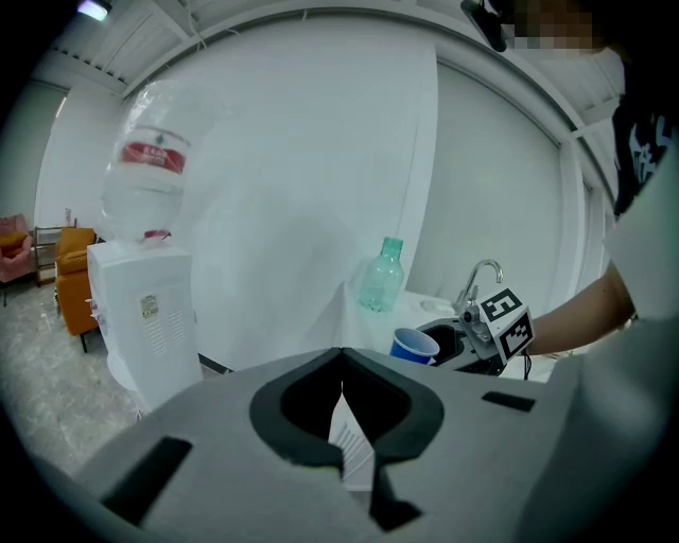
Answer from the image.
Q: Estimate how far from the lens the bottle at pixel <383, 278> is. (Unit: mm)
A: approximately 491 millimetres
Q: How far does the tap at pixel <472, 278> lie from the point of view of this shot in mm?
A: approximately 561 millimetres
Q: distance camera pixel <226, 170>
(Unit: mm)
A: approximately 602 millimetres
